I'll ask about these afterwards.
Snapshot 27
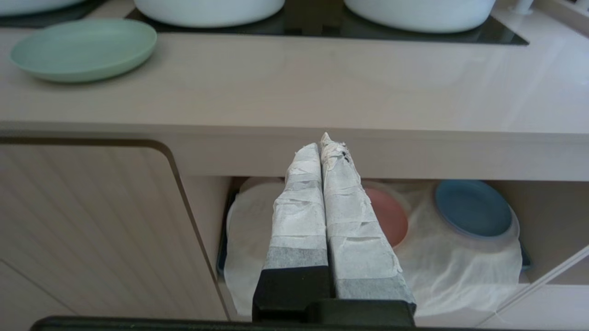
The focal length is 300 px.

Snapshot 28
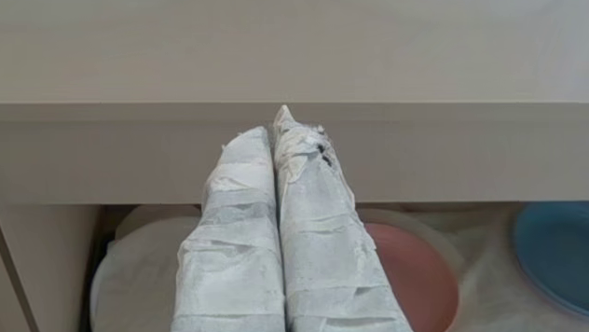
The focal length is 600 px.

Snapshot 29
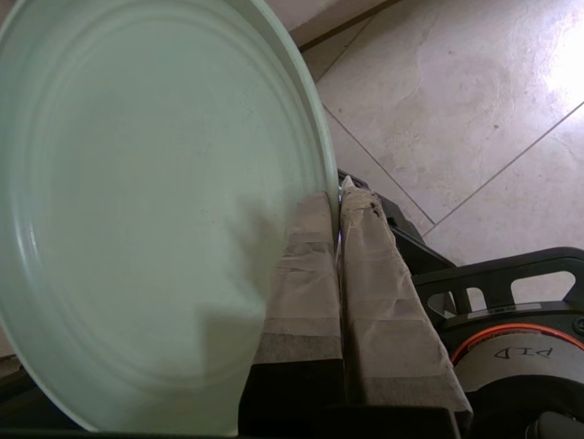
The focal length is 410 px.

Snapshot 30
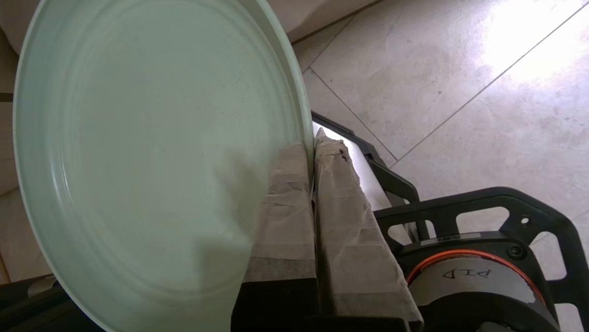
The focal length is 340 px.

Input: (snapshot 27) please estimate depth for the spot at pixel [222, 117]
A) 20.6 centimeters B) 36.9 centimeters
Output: B
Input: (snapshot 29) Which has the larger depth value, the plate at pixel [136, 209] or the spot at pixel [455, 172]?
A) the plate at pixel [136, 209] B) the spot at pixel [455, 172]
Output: B
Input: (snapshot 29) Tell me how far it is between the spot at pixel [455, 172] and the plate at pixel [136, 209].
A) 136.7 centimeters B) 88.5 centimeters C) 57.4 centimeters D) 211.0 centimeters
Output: C
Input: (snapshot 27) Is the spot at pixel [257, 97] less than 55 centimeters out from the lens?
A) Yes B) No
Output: A
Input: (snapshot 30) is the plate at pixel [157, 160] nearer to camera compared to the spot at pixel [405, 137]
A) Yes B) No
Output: A
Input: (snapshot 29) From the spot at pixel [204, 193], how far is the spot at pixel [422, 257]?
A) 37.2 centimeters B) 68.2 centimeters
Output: A
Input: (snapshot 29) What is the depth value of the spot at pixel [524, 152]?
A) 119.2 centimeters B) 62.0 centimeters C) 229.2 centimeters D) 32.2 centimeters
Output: B
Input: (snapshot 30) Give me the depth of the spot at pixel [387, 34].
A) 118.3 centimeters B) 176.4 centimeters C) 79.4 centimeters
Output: C
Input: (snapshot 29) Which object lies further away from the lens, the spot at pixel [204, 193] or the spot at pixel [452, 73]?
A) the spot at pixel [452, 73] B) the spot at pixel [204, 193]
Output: A
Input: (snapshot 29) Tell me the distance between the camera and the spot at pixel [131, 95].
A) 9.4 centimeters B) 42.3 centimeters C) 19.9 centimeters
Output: C
